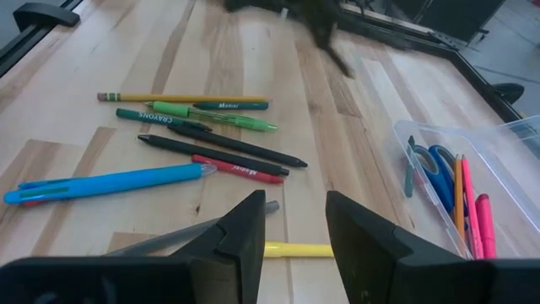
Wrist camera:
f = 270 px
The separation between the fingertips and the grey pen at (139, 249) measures 0.14 m.
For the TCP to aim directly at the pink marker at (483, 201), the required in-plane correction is 0.23 m to the right and 0.10 m down.
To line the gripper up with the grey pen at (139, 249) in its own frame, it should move 0.10 m to the left and 0.08 m down.
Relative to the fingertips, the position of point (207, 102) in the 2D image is higher.
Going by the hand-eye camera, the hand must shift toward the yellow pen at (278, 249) down.
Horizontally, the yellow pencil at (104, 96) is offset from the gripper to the left.
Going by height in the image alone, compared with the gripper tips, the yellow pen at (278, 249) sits lower.
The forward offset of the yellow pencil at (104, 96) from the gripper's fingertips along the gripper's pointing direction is 0.18 m.
